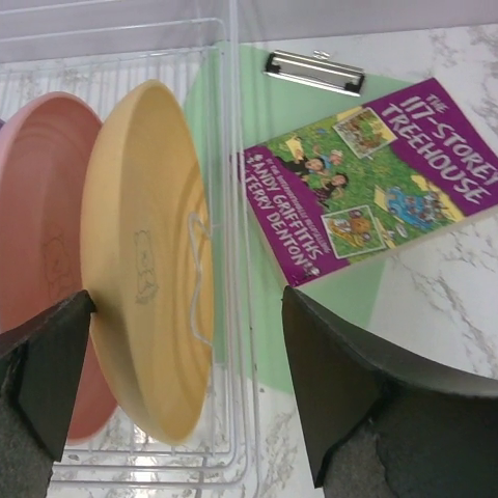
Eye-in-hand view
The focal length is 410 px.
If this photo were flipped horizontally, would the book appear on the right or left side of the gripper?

Left

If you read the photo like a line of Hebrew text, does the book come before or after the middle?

Before

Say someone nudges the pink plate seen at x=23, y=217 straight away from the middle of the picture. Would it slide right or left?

Left

